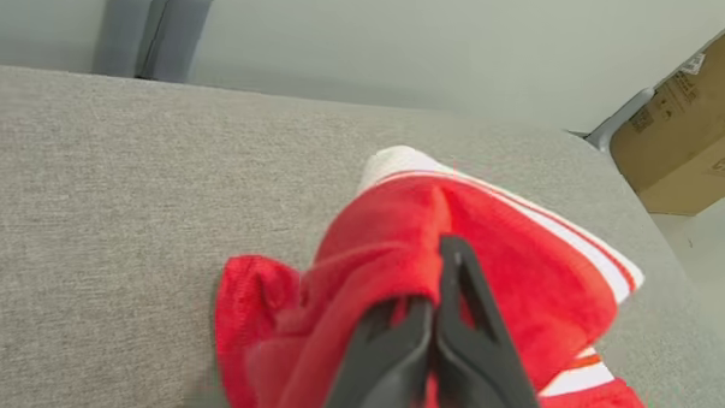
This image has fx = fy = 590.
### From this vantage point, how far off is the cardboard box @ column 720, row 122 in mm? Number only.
971

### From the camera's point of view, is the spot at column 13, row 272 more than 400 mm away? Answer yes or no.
No.

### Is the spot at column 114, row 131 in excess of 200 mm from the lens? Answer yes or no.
Yes.

